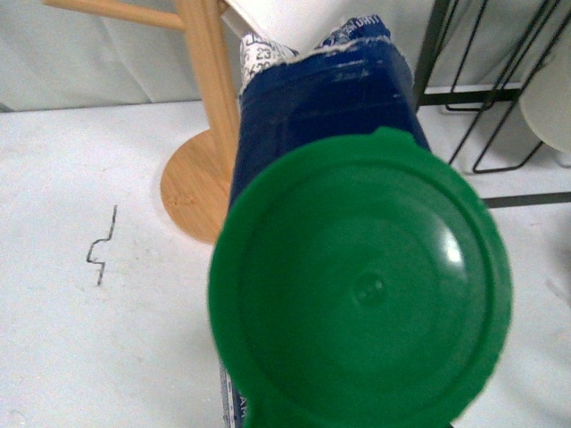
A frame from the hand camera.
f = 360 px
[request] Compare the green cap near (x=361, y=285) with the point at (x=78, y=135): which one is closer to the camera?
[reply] The green cap near (x=361, y=285).
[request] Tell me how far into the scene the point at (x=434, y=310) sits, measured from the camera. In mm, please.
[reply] 62 mm.
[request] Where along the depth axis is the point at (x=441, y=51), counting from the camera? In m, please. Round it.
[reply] 0.30 m.
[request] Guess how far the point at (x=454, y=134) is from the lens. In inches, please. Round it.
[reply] 13 in.
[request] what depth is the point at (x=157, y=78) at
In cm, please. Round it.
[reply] 33 cm.
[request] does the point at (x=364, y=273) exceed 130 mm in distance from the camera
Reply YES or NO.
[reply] NO.
